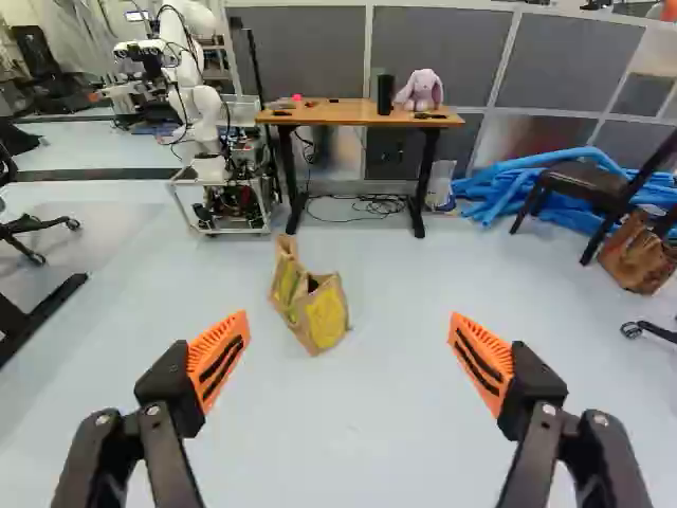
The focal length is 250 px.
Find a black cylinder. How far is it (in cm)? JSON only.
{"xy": [386, 94], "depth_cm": 124.6}
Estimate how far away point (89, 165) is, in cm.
268.3
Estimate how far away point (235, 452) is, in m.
0.815
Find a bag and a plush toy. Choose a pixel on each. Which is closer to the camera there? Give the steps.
Bag: pixel (323, 315), depth ~ 97.0 cm
Plush toy: pixel (421, 90), depth ~ 131.0 cm
Depths: 97.0 < 131.0
Closer to the camera: bag
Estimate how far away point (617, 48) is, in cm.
143.6
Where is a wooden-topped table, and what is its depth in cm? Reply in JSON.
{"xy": [349, 113], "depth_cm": 133.0}
